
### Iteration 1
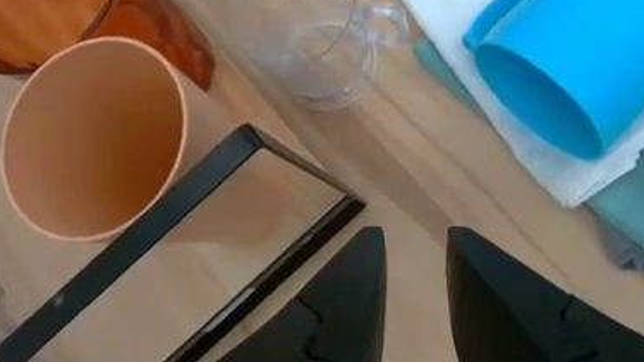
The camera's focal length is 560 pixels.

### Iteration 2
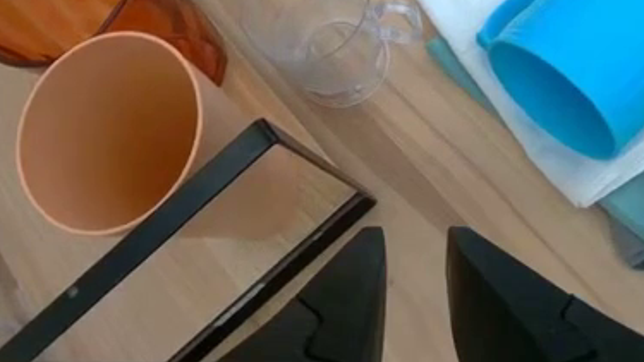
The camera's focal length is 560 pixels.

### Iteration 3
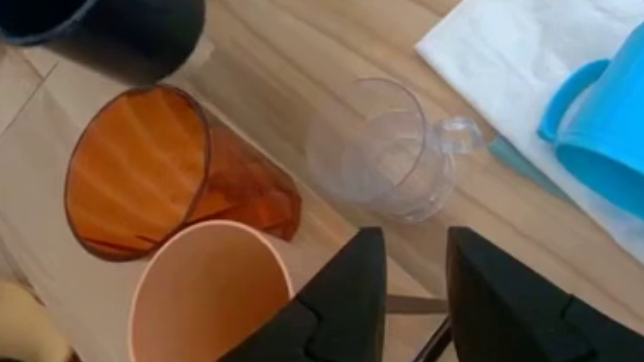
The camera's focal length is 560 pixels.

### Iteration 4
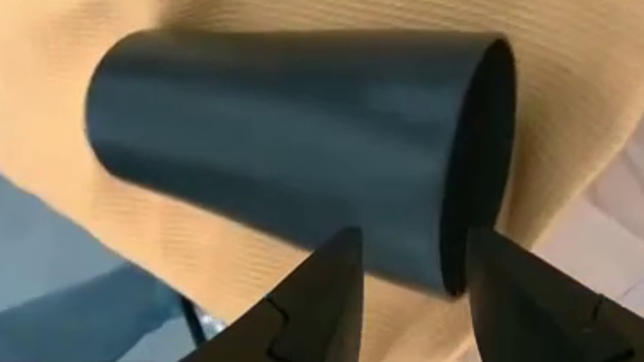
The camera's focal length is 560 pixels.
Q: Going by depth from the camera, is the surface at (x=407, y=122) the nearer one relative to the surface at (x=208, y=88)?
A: yes
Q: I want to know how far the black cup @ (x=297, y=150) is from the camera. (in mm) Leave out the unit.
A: 147
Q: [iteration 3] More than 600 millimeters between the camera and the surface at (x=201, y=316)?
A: no
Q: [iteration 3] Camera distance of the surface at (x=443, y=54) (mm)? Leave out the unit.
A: 385
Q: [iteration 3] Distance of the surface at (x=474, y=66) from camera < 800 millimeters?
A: yes
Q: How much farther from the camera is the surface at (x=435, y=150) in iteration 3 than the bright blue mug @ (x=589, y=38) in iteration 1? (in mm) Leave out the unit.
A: 86
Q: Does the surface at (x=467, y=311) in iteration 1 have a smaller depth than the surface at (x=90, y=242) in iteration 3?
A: yes
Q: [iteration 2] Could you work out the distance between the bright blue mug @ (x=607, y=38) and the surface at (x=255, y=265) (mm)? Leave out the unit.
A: 216
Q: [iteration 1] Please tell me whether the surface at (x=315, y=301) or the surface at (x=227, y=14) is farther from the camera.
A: surface at (x=227, y=14)
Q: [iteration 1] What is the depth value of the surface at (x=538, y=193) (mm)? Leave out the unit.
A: 319
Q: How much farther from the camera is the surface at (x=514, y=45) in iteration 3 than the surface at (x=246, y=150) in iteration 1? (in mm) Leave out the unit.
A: 177
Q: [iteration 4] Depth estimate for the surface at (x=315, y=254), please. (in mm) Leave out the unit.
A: 92
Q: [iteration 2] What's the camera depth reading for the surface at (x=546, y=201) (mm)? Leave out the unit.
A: 316
